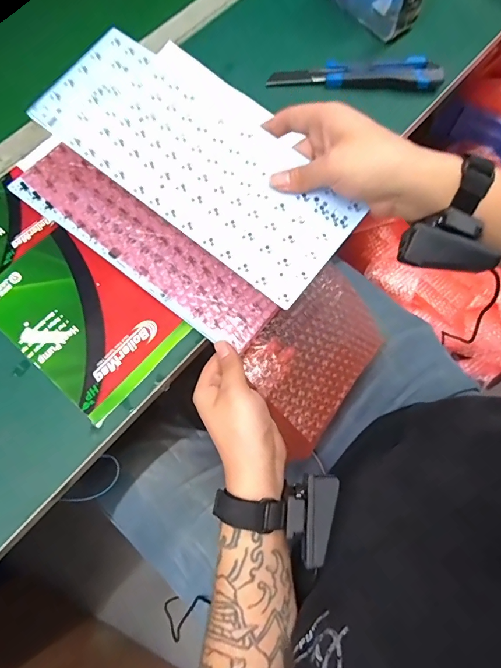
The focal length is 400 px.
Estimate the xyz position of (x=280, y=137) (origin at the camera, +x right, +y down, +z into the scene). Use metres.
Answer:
(0.027, -0.174, 0.356)

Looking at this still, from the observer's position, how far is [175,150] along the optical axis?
0.362 meters

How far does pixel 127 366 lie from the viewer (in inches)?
15.33

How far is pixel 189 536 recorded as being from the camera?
478mm

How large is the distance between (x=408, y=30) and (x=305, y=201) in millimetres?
363

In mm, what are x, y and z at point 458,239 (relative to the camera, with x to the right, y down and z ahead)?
(159, -72, 305)

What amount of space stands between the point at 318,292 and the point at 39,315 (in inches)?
11.28

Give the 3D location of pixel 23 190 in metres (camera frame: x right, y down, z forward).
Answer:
(-0.245, -0.155, 0.433)

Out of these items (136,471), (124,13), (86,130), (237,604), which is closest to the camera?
(237,604)

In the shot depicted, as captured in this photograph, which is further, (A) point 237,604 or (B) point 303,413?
(B) point 303,413

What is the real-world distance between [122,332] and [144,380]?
0.055m

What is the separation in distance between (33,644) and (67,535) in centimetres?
37.5

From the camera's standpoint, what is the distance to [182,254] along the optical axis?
0.411 metres

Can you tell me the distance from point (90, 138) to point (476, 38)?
23.82 inches

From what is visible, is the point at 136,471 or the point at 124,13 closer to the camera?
the point at 136,471

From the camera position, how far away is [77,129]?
37.5 cm

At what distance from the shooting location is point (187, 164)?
358 mm

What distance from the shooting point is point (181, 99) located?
0.374m

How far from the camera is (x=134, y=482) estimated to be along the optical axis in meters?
0.513

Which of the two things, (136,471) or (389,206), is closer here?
(389,206)

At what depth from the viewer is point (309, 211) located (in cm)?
34.2

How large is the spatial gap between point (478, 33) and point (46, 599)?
3.754 feet

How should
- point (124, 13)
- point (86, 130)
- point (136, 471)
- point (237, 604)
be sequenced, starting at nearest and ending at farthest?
point (237, 604), point (86, 130), point (136, 471), point (124, 13)
